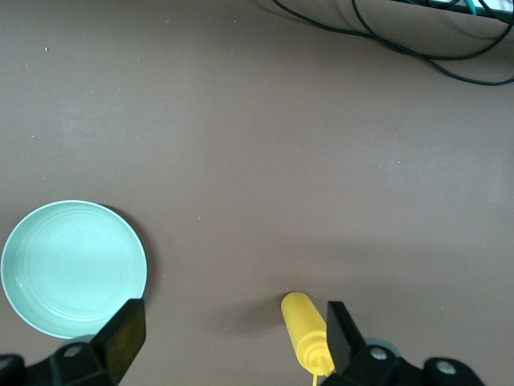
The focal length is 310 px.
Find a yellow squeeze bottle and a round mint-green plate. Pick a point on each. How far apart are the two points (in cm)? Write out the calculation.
Yellow squeeze bottle: at (306, 325), depth ≈ 37.2 cm
Round mint-green plate: at (74, 261), depth ≈ 45.3 cm
Gap in the image plane ≈ 33.3 cm
Depth gap = 45.3 − 37.2 = 8.1 cm
Straight-line distance = √(gap in the image plane² + depth gap²) = √(33.3² + 8.1²) = 34.3 cm
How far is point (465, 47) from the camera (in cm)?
47.6
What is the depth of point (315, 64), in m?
0.465
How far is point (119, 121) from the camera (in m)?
0.452
